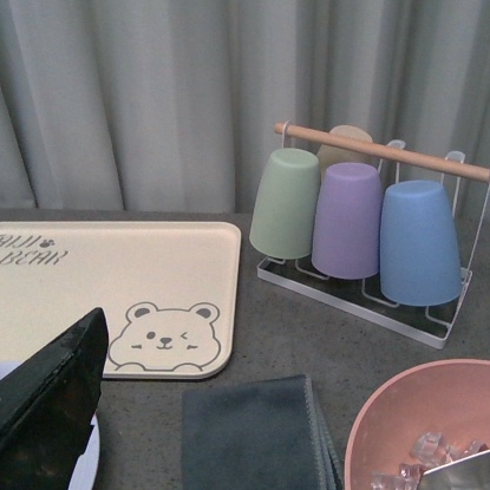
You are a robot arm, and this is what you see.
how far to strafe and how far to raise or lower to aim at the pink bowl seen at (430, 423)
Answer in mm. right: 122 mm and down: 237 mm
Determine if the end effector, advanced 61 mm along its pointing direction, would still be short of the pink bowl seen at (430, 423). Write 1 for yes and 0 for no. 1
